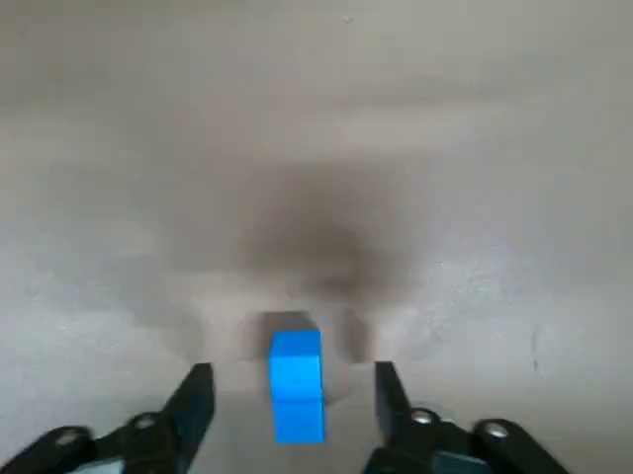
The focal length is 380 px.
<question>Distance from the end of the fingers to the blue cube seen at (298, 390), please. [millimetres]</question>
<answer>18 mm.</answer>
